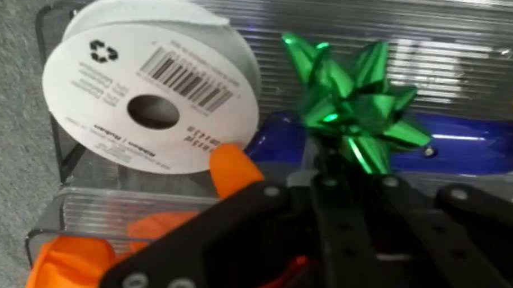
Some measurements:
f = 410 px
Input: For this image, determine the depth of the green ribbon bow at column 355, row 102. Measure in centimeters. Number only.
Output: 13.8
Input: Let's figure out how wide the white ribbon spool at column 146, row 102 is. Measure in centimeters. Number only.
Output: 7.4
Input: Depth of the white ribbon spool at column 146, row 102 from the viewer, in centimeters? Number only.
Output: 15.6
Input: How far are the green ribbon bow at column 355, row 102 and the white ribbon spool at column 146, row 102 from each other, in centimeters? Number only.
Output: 7.7
